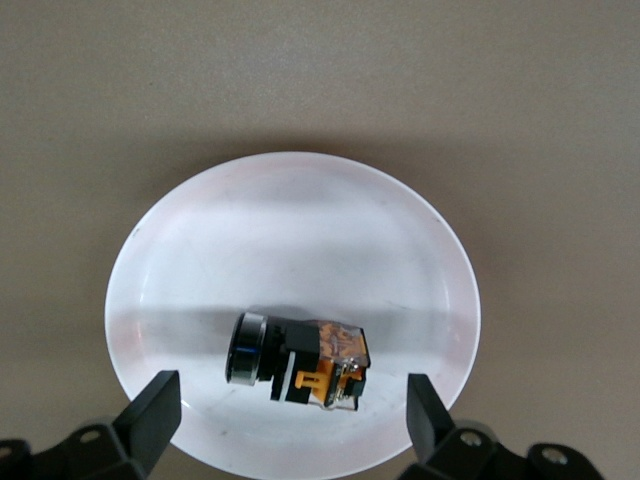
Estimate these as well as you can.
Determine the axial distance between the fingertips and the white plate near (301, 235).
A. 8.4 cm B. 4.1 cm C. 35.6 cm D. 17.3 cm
B
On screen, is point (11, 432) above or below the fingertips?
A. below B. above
A
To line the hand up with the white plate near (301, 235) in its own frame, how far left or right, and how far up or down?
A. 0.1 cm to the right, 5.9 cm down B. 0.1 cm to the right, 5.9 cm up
B
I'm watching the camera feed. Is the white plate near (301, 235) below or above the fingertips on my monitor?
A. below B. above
B
